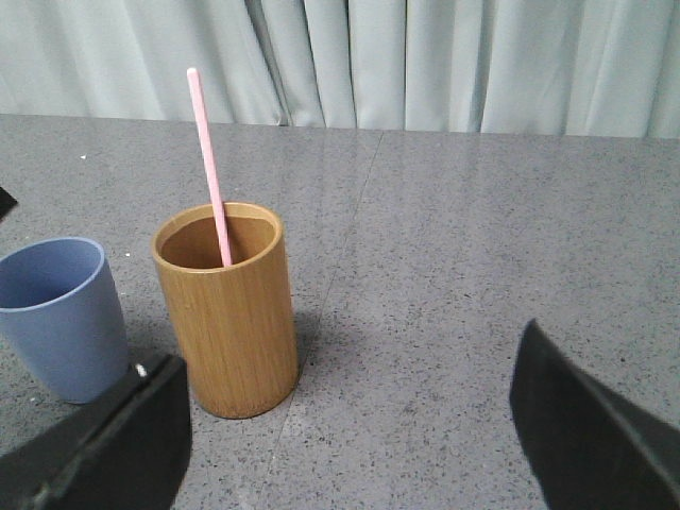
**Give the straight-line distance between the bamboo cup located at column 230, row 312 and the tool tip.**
about 20.9 centimetres

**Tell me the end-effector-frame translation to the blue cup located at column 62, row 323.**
17.6 centimetres left; 9.2 centimetres down; 19.3 centimetres forward

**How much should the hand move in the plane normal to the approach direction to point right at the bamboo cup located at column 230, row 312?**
6.8 centimetres left; 7.9 centimetres down

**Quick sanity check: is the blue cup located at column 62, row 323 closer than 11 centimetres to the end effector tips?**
no

